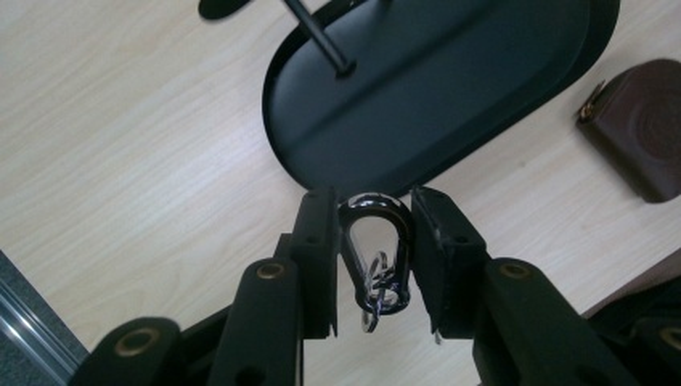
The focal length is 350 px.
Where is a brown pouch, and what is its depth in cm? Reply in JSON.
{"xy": [630, 111], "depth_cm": 27.6}
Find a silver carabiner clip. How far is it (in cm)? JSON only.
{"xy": [381, 283], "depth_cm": 11.0}
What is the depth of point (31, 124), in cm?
27.8
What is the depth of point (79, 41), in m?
0.273
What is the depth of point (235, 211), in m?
0.295
